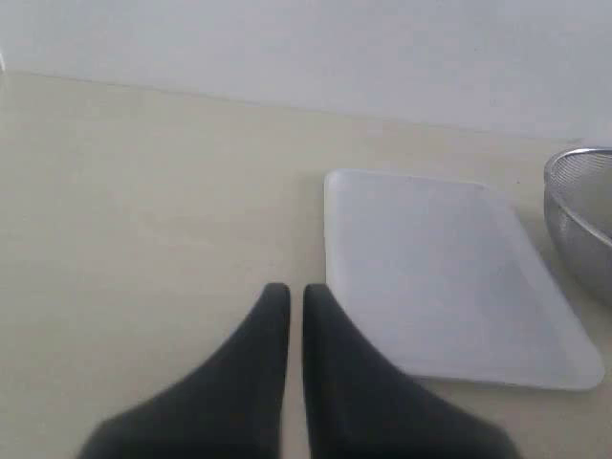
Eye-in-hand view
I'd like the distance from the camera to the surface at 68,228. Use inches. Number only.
15.5
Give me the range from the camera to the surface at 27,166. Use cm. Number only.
46.0
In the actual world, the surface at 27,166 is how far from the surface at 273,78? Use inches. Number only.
12.3
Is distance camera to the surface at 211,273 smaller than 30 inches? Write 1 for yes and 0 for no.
1
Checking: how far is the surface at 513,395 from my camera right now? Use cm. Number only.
31.0
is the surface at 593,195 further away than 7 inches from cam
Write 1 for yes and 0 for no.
1
